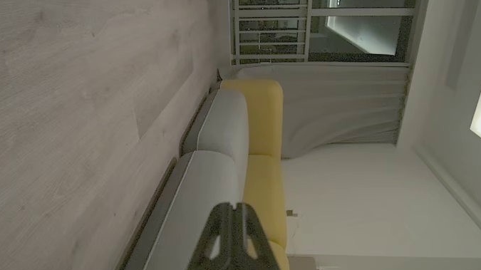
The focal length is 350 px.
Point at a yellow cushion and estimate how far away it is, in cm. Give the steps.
Position in the image: (261, 90)
Edge pixels: (252, 80), (252, 154)
Apparent span = 154 - 80 = 74 px
Physical span ≈ 65.0 cm
Distance = focal length * physical span / apparent span = 350 * 65.0 / 74 = 307.4 cm
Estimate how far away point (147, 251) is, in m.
1.20
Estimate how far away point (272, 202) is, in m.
2.49
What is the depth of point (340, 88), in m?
3.78
